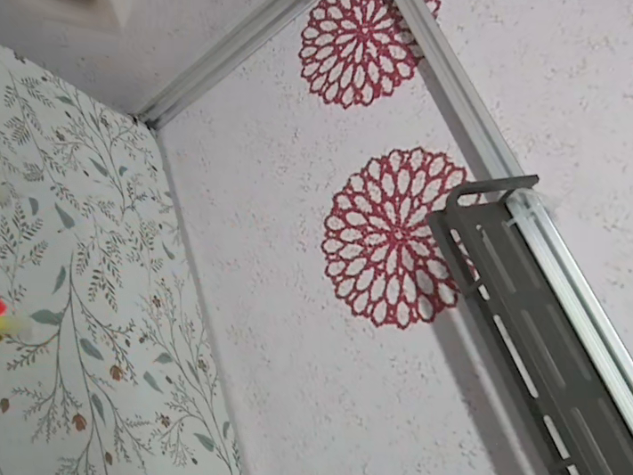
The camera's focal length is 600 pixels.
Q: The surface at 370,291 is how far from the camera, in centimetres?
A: 73.0 cm.
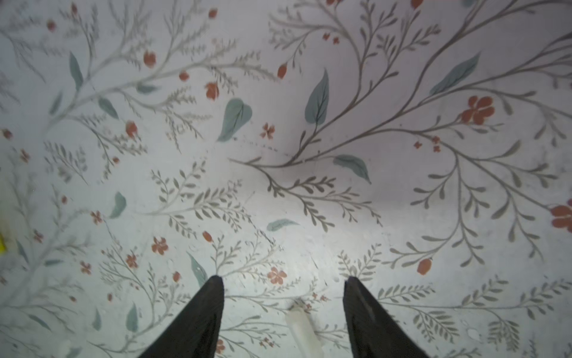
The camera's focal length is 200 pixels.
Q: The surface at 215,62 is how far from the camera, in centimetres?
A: 14.1 cm.
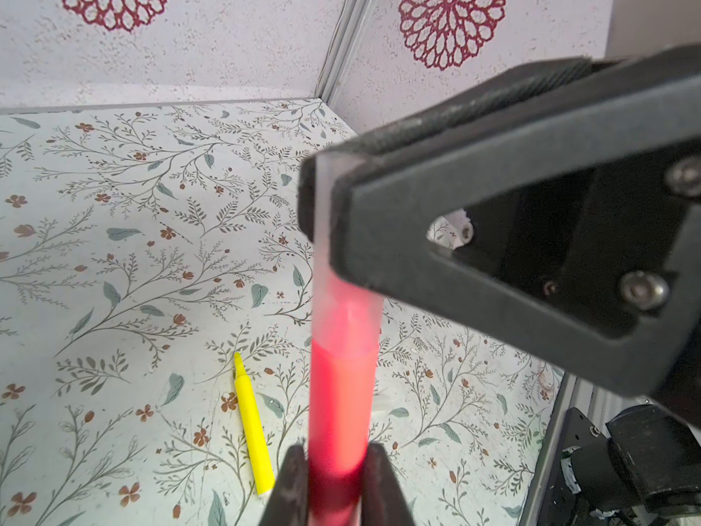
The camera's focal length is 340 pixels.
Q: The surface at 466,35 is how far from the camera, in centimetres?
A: 64.0 cm.
